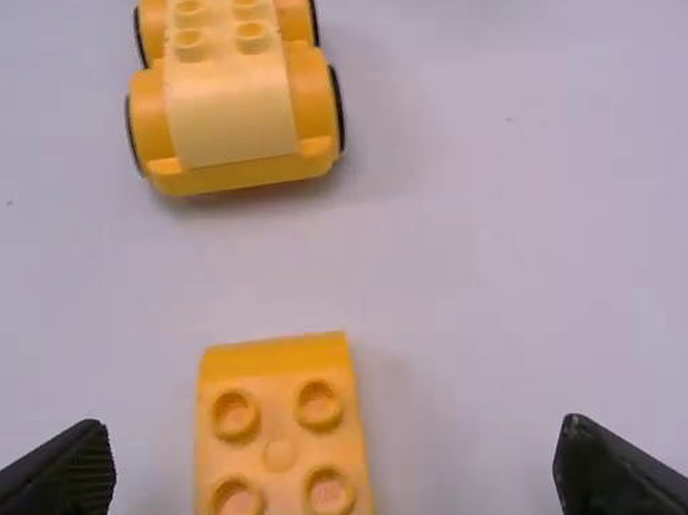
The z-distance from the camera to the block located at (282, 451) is 0.097 m.
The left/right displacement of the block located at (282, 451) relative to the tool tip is 0.009 m to the left.
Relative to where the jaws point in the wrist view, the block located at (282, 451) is 0.002 m down.
